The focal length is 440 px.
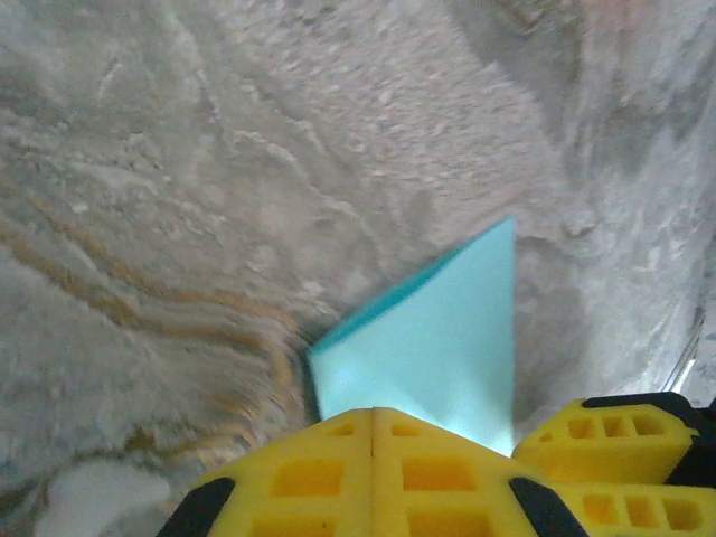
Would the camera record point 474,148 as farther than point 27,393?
Yes

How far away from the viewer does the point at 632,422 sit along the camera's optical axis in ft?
0.56

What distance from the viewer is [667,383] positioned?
50.1cm

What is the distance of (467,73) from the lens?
124mm

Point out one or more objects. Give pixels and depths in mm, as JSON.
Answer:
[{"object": "marbled table", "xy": [168, 168], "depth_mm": 74}]

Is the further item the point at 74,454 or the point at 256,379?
the point at 256,379

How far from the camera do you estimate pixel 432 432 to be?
0.08 meters

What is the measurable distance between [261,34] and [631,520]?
17.7cm

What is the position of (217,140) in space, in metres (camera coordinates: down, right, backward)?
(-0.023, -0.026, -0.079)

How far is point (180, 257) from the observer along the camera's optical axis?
0.08 metres

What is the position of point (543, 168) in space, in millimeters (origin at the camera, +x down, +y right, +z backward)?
(-39, 69, -169)

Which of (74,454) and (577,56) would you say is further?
(577,56)

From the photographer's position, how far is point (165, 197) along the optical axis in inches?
2.95

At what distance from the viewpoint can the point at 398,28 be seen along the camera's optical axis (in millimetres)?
103

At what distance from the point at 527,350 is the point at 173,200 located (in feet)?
0.56

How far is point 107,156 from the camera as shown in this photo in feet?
0.22

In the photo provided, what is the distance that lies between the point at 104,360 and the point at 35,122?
3.9 centimetres

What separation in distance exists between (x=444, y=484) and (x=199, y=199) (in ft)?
0.21
